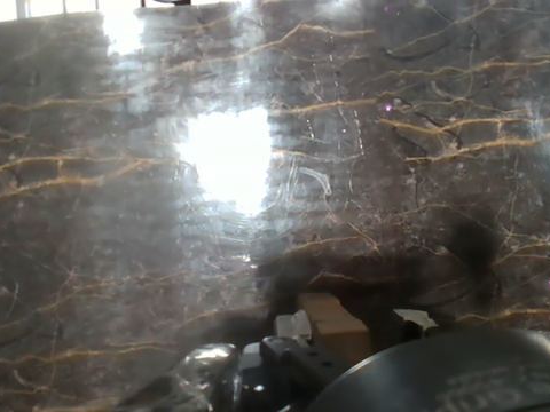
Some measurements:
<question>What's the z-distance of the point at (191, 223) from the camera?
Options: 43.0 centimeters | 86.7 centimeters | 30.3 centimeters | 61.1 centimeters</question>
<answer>30.3 centimeters</answer>
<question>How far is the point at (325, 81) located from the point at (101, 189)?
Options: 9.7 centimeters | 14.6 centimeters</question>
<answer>14.6 centimeters</answer>
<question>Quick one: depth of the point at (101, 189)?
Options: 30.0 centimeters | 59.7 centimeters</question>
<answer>30.0 centimeters</answer>
